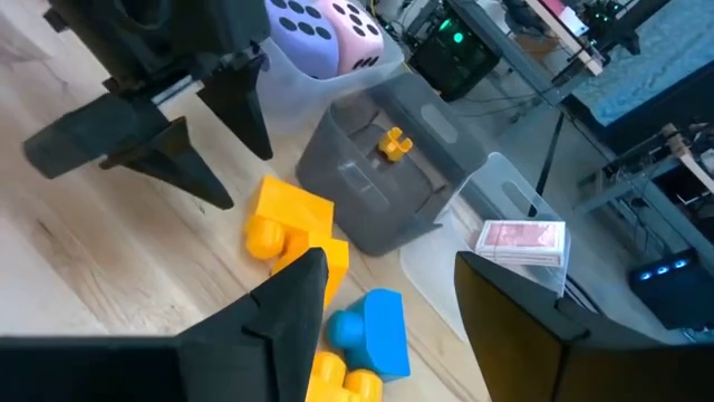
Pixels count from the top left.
Prompt: What's the distance to pixel <94, 112> from the camera position, in centimetres?
Response: 17.2 cm.

Prompt: I want to know how far pixel <590, 132> is from the camera. (in centimetres)
Response: 497.2 cm.

Prompt: In terms of distance to the camera, which is greater: pixel <245, 314> or pixel <67, 297>?
Response: Pixel <67, 297>.

Prompt: What's the depth to pixel <199, 211>, in centimetres?
Response: 27.4 cm.

Prompt: Quick one: depth of pixel <365, 72>, in centimetres?
Response: 35.6 cm.

Prompt: Give me the direct distance from pixel <94, 112> to pixel <365, 72>. (in centimetres)
Response: 24.3 cm.

Prompt: Does pixel <247, 87> sit beyond the 20 cm mark from the camera? (yes/no)
Response: Yes.

